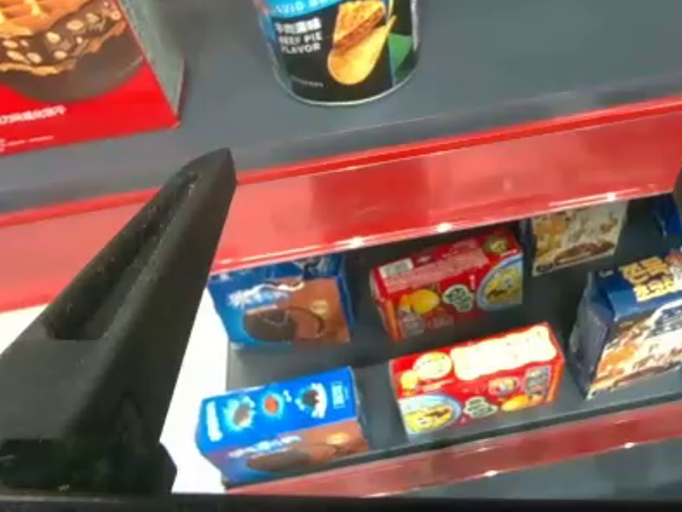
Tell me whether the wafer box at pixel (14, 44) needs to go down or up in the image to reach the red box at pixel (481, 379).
down

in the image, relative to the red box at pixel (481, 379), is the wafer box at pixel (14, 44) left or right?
left

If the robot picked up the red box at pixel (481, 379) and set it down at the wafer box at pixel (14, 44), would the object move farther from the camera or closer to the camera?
closer

